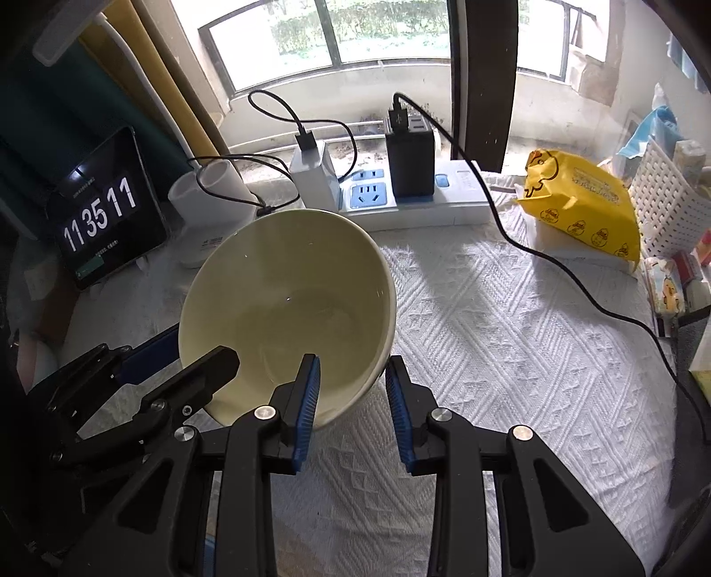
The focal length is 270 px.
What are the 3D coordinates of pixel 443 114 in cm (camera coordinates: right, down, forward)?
(53.6, -102.9, 129.8)

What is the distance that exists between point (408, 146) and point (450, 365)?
0.165m

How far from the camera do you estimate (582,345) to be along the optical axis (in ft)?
0.518

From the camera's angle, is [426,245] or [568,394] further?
[426,245]

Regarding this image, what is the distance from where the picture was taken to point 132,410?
20.0 cm

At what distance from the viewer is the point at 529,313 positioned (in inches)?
7.23

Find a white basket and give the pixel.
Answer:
[667,200]

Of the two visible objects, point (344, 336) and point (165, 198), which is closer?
point (344, 336)

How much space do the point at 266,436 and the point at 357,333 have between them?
0.313ft

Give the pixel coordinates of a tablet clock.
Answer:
[102, 218]

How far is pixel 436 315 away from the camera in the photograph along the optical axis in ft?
0.659

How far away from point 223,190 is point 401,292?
202mm

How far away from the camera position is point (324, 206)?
230 mm

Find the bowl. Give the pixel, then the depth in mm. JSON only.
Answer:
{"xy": [285, 306], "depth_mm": 178}

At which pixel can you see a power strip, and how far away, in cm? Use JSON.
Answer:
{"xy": [418, 195], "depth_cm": 22.7}

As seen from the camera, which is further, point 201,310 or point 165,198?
point 165,198

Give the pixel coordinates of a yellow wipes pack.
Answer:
[582,213]

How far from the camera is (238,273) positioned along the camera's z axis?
0.159 meters

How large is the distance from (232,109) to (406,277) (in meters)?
1.901

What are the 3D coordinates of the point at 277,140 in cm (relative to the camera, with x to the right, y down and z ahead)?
(-48.2, -97.1, 153.6)

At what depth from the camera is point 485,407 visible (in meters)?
0.160

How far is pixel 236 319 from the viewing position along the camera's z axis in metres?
0.164
